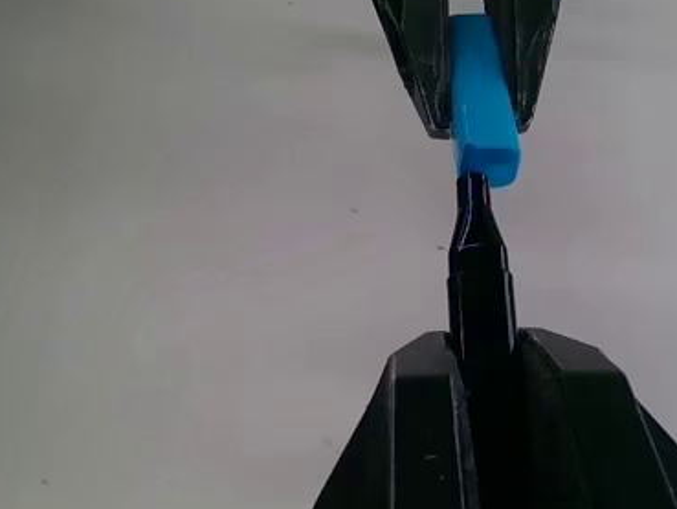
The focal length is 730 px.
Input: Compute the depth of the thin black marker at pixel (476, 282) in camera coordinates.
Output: About 9.5 cm
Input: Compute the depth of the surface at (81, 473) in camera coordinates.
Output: About 20.1 cm
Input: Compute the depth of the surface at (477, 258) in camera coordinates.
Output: About 9.7 cm
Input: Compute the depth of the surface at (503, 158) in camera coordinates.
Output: About 10.9 cm
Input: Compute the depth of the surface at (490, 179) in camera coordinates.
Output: About 11.2 cm
